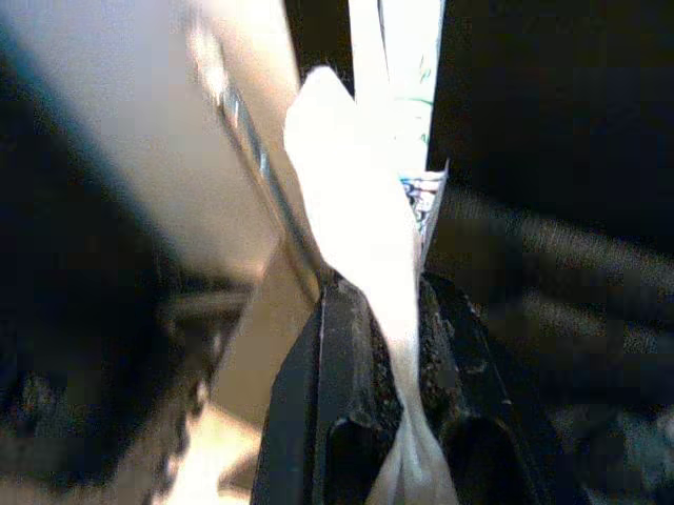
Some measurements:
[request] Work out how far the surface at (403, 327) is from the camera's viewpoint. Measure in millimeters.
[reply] Close to 70 millimeters.
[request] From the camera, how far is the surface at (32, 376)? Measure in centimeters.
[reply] 52.4 centimeters or so.
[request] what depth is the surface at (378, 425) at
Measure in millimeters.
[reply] It's 62 millimeters away.
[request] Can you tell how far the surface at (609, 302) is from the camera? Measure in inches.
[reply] That's 12.4 inches.
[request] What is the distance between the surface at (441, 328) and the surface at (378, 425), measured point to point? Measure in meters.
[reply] Roughly 0.019 meters.
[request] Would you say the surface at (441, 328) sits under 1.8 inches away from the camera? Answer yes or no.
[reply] no
